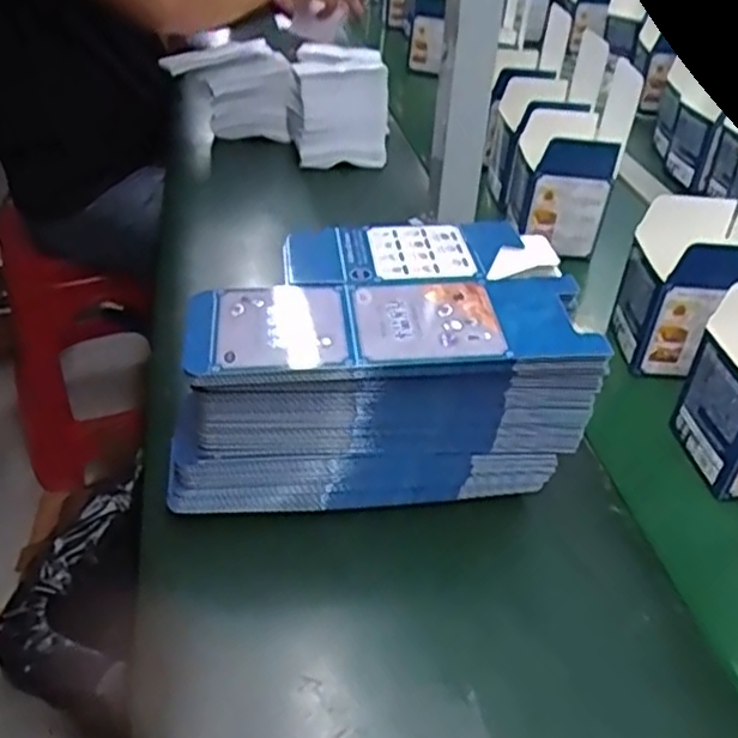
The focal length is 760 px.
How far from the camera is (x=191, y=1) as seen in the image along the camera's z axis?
85.6 centimetres

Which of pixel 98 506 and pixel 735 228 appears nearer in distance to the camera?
pixel 735 228

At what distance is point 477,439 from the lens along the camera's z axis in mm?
470

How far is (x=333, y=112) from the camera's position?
0.84 metres

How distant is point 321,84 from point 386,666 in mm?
628

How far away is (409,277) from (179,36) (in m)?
0.62

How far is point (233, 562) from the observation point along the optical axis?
0.46 meters

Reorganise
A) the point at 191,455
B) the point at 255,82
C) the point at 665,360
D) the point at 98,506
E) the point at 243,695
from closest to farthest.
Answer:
1. the point at 243,695
2. the point at 191,455
3. the point at 665,360
4. the point at 98,506
5. the point at 255,82

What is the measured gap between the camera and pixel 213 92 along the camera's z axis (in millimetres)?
877

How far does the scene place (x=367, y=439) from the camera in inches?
18.37

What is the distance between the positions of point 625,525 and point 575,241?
0.33 m

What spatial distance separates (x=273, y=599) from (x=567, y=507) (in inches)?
7.77

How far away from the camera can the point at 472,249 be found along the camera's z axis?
1.656 feet

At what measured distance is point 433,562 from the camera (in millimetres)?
464

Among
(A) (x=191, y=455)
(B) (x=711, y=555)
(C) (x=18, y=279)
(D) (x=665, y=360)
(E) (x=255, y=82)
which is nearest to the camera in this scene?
(A) (x=191, y=455)

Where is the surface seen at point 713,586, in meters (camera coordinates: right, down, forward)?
(0.230, 0.145, 0.508)

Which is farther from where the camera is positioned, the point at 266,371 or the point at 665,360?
the point at 665,360

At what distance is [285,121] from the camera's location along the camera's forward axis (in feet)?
3.03

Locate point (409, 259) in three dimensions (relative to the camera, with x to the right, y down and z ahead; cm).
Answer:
(2.6, -7.2, 49.8)

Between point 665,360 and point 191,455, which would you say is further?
point 665,360

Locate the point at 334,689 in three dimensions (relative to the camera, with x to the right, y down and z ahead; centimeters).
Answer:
(-1.8, 16.9, 40.1)

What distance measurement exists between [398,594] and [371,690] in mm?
61

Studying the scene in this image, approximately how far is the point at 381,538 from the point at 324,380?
0.376 feet
